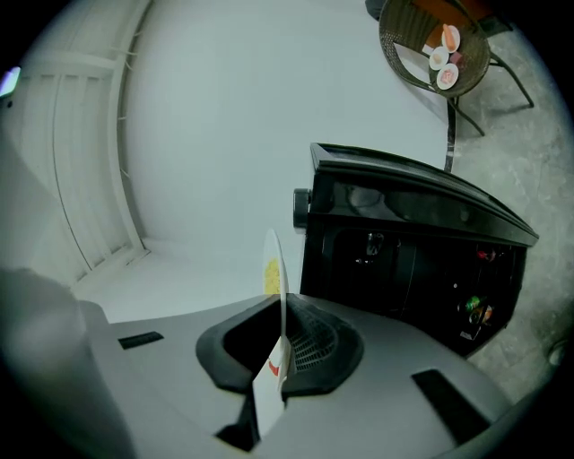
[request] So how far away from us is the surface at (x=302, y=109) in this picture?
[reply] Roughly 22.6 inches from the viewpoint.
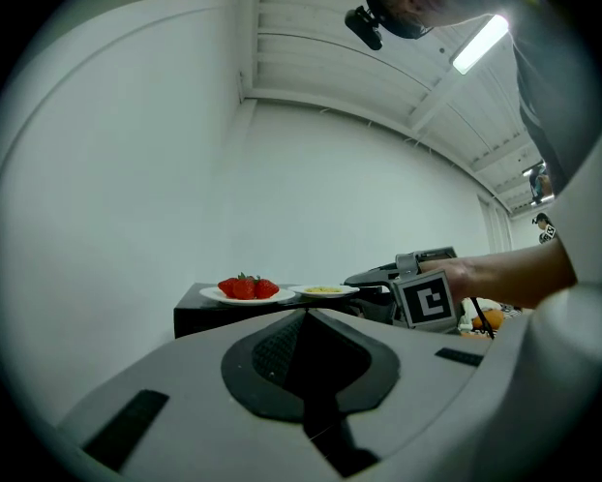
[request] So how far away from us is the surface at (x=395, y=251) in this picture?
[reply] Roughly 43.5 inches from the viewpoint.
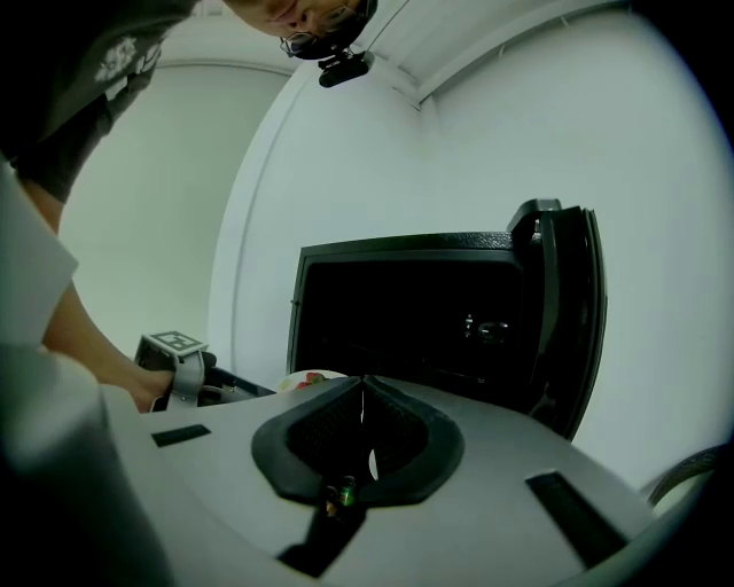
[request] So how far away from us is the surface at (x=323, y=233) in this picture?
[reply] Roughly 30.4 inches from the viewpoint.
